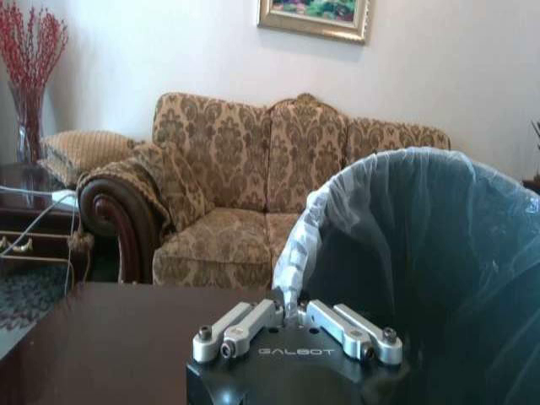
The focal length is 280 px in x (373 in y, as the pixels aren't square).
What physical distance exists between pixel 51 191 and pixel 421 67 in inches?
101.08

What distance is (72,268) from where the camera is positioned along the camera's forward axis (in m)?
1.277

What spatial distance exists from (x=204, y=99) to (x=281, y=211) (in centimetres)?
74.1

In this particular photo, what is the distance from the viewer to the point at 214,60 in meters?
2.006

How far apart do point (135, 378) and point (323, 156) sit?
1.545 metres

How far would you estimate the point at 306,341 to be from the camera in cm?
16.1

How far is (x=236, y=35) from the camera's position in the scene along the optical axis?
199.8 centimetres

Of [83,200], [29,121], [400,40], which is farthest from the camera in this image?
[400,40]

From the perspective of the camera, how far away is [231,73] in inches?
80.07

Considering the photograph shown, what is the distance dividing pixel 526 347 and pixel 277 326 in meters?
0.223

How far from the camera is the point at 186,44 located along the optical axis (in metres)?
1.969

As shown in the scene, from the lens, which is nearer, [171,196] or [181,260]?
[181,260]

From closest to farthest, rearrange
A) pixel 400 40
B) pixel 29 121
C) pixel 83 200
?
pixel 83 200 → pixel 29 121 → pixel 400 40

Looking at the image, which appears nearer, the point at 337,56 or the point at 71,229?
the point at 71,229

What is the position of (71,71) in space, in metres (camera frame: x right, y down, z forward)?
(-1.442, -0.705, 1.918)

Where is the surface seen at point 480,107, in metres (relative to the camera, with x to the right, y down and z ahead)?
(1.703, -0.605, 2.276)

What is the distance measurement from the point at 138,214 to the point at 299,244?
1179 mm

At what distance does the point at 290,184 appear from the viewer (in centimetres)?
184.6

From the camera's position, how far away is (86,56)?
1.913m

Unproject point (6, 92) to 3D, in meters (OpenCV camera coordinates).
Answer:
(-1.896, -0.591, 1.919)

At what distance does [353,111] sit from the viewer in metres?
2.172

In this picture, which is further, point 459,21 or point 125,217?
point 459,21

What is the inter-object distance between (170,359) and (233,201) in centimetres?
120.9
